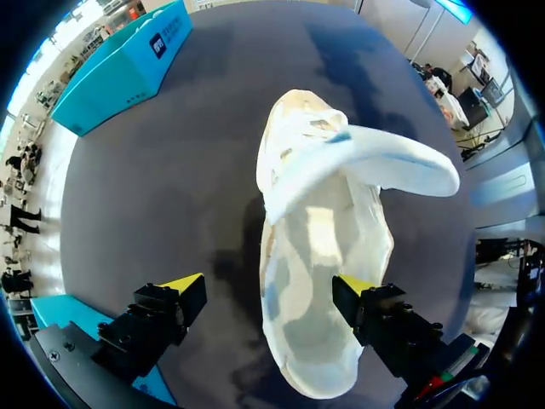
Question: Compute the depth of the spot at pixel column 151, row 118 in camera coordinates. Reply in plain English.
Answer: About 23.3 cm.

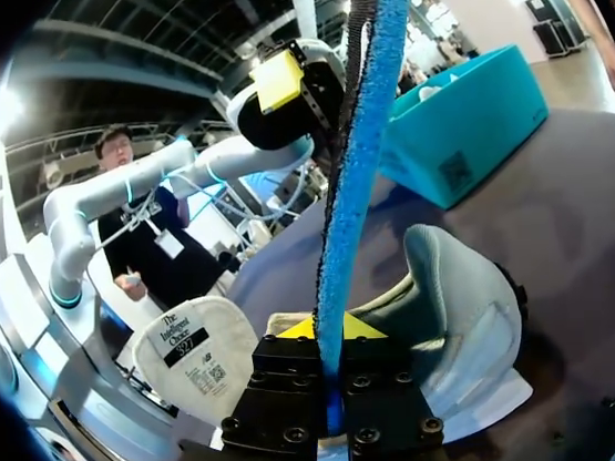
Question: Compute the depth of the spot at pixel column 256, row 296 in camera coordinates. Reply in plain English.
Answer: About 56.7 cm.

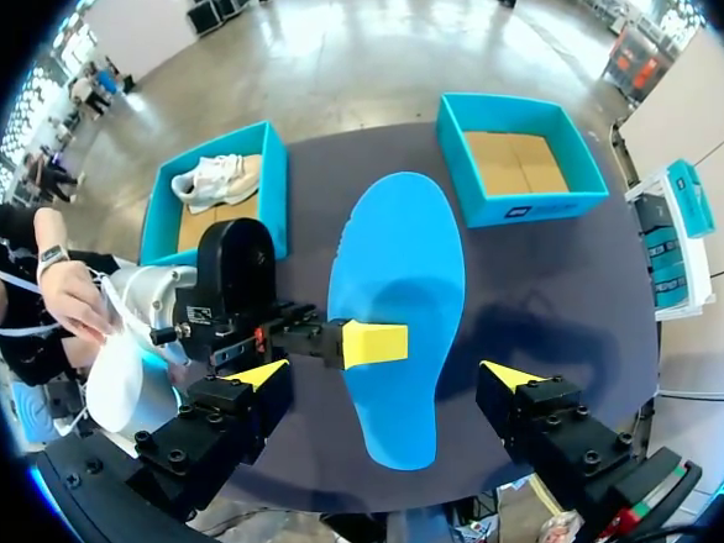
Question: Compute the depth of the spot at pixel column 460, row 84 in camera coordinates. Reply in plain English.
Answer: About 164.0 cm.

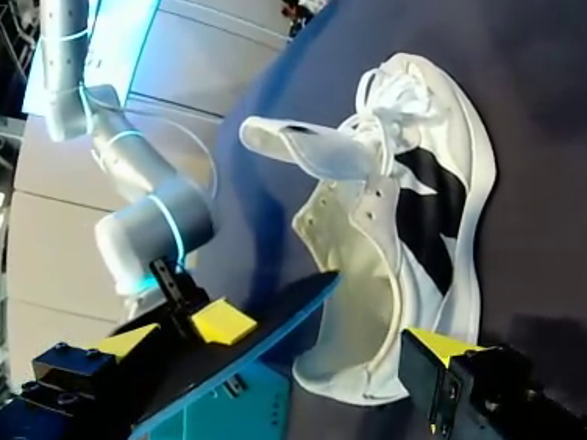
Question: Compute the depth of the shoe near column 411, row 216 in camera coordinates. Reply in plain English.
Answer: About 19.3 cm.

